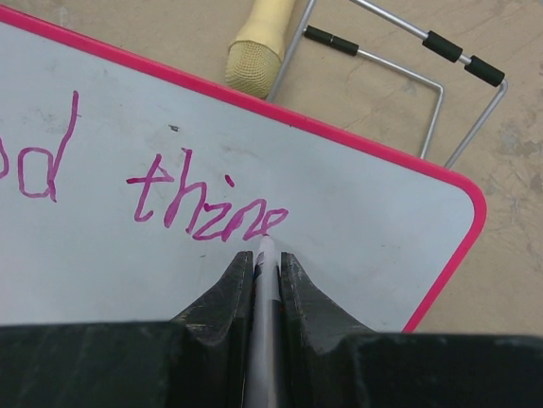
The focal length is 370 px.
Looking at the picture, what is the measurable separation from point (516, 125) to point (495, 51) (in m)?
0.079

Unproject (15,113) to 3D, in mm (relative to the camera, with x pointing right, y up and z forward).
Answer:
(-118, 42, 171)

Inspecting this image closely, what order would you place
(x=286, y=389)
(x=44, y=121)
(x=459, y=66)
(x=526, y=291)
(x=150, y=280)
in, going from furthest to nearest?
1. (x=459, y=66)
2. (x=526, y=291)
3. (x=150, y=280)
4. (x=44, y=121)
5. (x=286, y=389)

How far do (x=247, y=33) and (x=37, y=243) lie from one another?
219mm

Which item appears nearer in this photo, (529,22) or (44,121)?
(44,121)

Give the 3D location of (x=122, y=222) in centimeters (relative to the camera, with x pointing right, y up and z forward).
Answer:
(-7.7, -1.0, 19.1)

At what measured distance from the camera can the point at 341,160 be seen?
0.183m

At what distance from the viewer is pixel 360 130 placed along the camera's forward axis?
0.347m

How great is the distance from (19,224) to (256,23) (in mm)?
232

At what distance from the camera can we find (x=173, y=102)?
6.86 inches

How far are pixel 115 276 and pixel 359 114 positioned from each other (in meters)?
0.254

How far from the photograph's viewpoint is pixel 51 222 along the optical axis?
0.192 metres

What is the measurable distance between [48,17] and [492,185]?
0.437 metres

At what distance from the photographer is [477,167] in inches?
13.88

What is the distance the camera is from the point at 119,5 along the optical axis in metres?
0.345

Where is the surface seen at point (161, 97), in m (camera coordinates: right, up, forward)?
(-0.051, 0.049, 0.173)

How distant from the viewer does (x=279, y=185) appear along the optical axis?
186 millimetres

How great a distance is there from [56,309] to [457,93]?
1.249ft

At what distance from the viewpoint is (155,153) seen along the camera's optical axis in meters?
0.180

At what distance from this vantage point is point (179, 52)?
0.343 metres

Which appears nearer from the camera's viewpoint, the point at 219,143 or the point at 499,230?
the point at 219,143

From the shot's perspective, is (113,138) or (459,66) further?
(459,66)

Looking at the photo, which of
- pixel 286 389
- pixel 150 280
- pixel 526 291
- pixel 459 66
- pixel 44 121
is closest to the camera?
pixel 286 389
